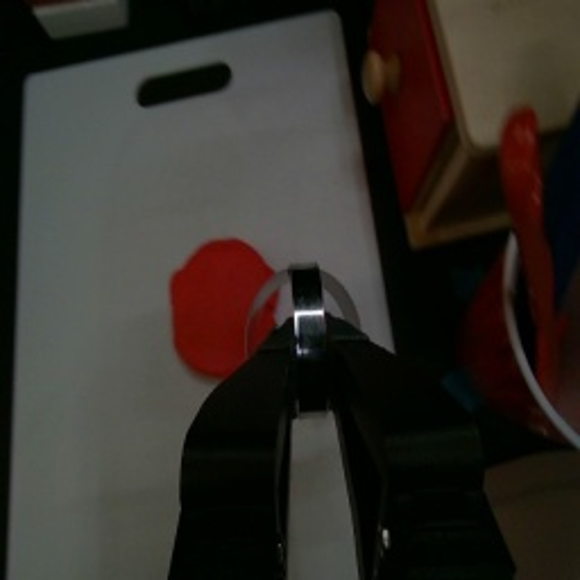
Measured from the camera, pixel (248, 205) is 270 millimeters away.
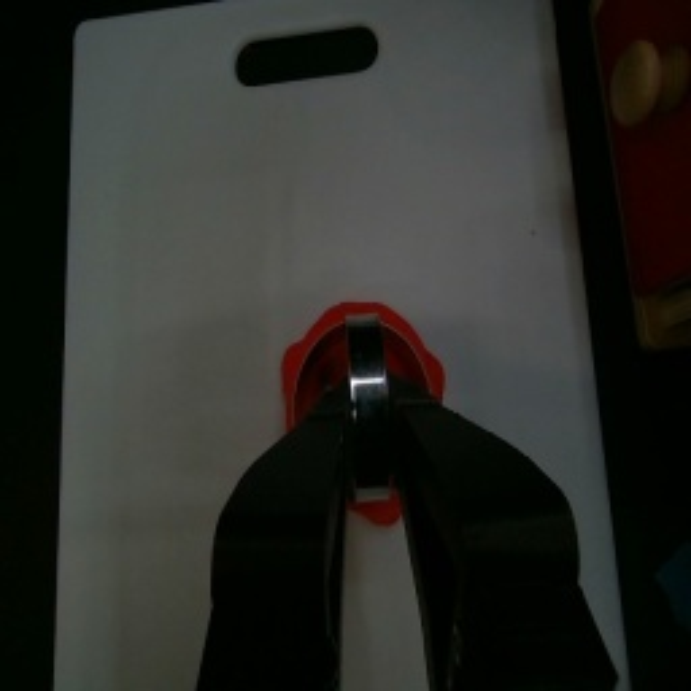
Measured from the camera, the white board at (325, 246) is 223 millimeters away.
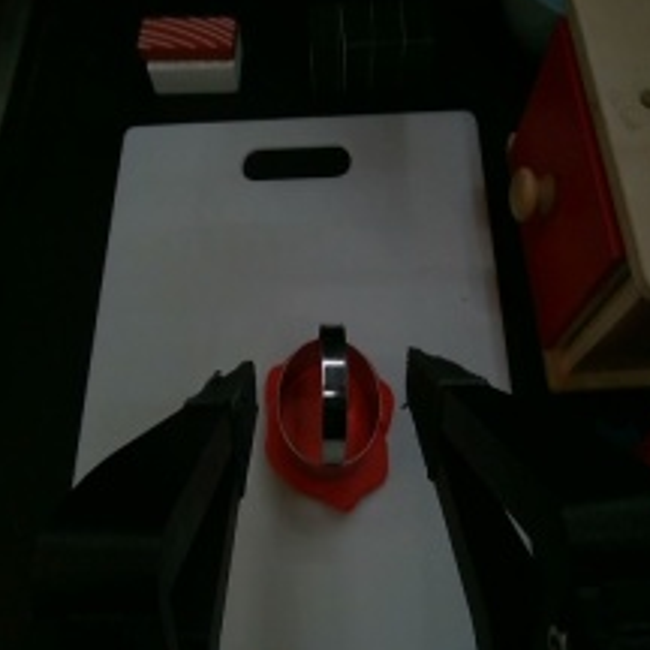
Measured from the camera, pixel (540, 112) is 291 millimeters away.
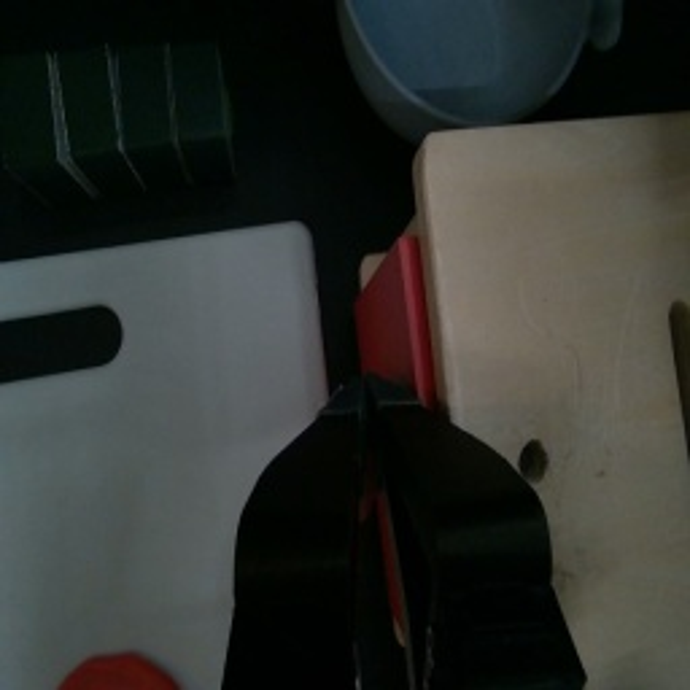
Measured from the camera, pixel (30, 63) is 179 millimeters away.
